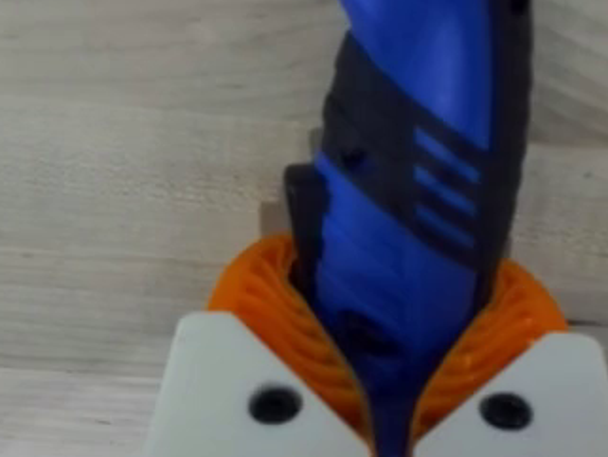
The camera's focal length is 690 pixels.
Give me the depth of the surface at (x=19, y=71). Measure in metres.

Depth: 0.18 metres.

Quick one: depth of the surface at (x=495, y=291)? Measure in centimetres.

Estimated at 17 centimetres.

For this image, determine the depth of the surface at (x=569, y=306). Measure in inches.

Roughly 8 inches.

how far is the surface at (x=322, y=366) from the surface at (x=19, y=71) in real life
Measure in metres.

The distance is about 0.11 metres.

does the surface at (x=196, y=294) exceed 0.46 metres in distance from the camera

No.

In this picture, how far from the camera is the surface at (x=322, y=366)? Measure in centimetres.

The depth is 15 centimetres.

